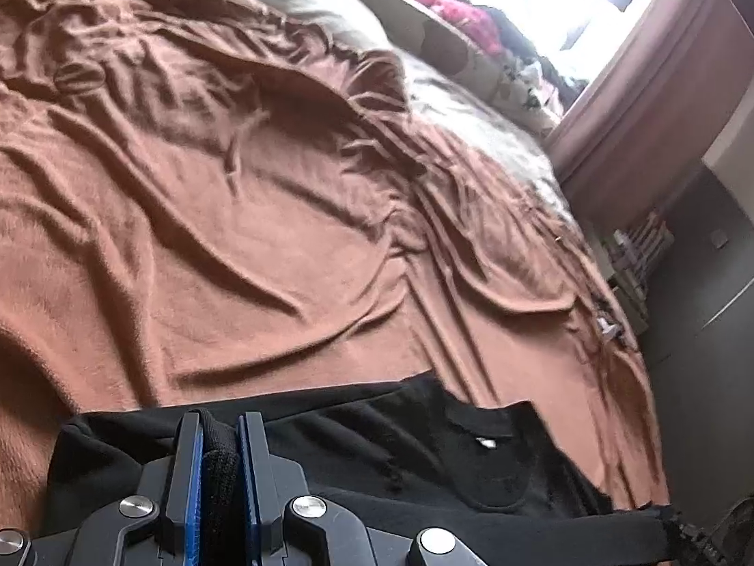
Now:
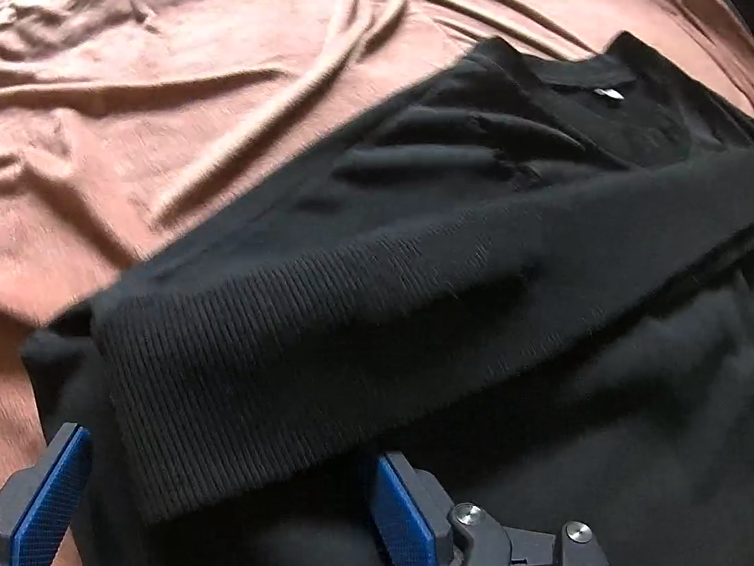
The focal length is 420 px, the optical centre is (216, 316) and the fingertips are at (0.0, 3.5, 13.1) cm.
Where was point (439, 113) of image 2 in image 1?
[373, 414]
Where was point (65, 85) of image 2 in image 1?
[148, 183]
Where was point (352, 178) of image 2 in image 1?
[305, 431]
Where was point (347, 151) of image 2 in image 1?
[310, 411]
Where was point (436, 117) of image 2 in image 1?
[370, 416]
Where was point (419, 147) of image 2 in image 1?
[349, 431]
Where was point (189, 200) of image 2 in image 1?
[201, 378]
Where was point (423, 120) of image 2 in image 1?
[362, 414]
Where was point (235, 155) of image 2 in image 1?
[246, 366]
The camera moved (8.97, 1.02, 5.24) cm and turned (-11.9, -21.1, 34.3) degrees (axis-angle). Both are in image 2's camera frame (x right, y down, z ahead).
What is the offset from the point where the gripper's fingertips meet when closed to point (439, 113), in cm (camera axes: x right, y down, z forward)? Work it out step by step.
Same point in image 1: (373, 414)
Lens distortion: too large to triangulate
Estimated depth: about 14.2 cm
Right of the camera: about 9.3 cm
Down from the camera: about -8.4 cm
Offset = (right, down, depth) - fingertips = (9.3, -8.4, 14.2) - (0.0, 3.5, 13.1) = (9.3, -11.9, 1.1) cm
Is that point where the fingertips would close? no
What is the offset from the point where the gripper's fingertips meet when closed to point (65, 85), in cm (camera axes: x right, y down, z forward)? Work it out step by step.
Same point in image 1: (148, 183)
Lens distortion: too large to triangulate
Estimated depth: about 23.4 cm
Right of the camera: about -9.9 cm
Down from the camera: about -15.2 cm
Offset = (right, down, depth) - fingertips = (-9.9, -15.2, 23.4) - (0.0, 3.5, 13.1) = (-9.9, -18.7, 10.3) cm
Is that point where the fingertips would close? no
